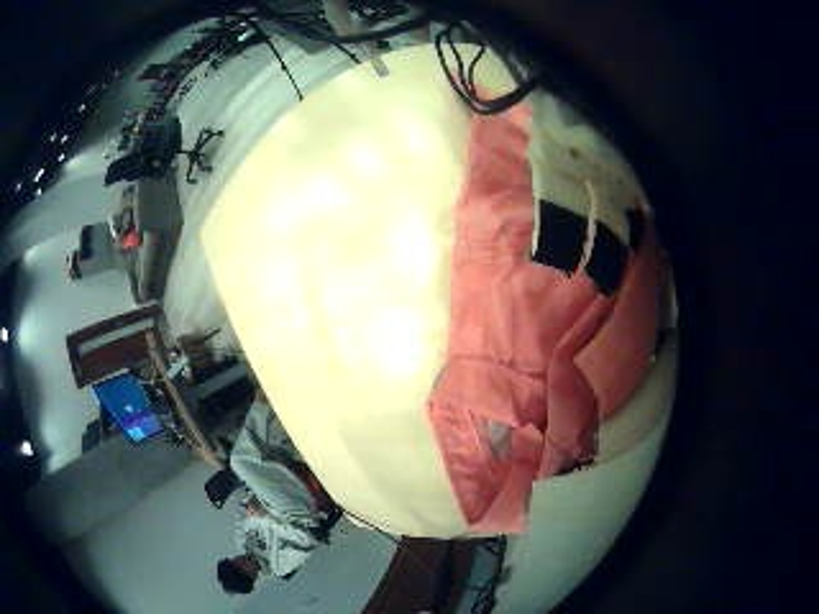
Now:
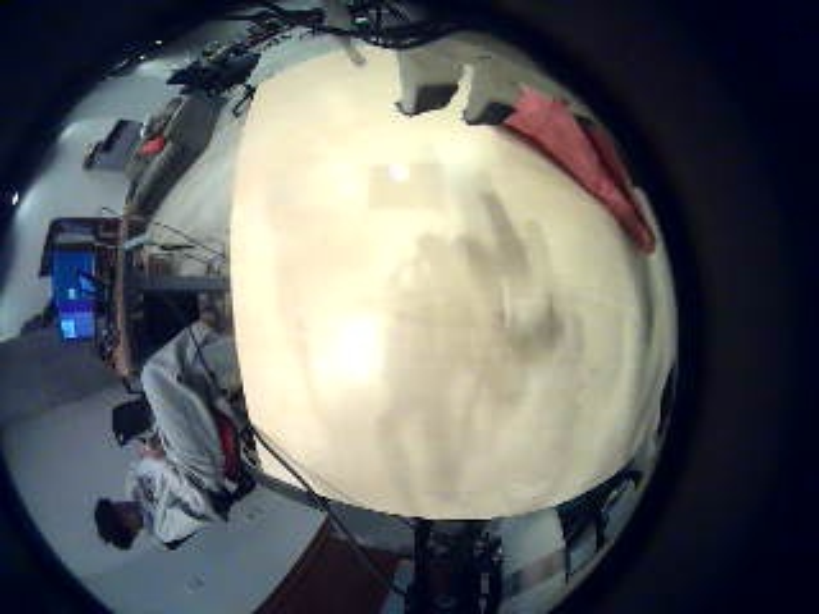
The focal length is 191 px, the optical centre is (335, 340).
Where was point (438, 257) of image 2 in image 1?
[423, 465]
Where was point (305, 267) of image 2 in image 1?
[348, 458]
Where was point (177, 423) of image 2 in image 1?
[271, 488]
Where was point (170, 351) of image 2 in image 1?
[246, 438]
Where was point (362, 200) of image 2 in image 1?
[370, 434]
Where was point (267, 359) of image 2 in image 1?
[342, 487]
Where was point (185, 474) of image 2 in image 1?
[288, 522]
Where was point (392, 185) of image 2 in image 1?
[387, 428]
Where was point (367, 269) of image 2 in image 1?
[385, 466]
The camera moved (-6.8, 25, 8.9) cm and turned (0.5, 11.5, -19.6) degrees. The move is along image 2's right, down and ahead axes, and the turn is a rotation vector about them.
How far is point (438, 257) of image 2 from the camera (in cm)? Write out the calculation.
In image 1: (423, 465)
Lens distortion: too large to triangulate
Depth by eye ≈ 13.0 cm
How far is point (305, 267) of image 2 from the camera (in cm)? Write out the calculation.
In image 1: (348, 458)
Lens distortion: too large to triangulate
Depth by eye ≈ 17.8 cm
